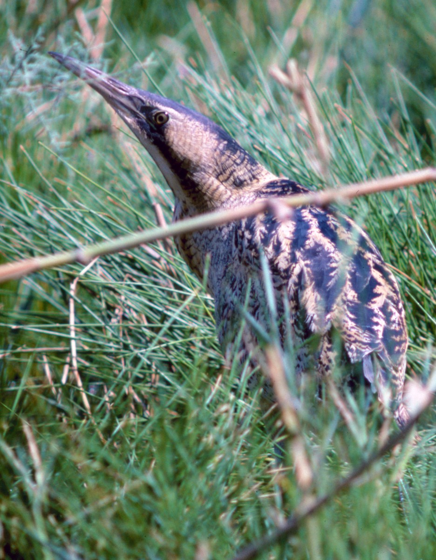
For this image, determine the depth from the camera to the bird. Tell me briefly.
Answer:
Approximately 36 in.
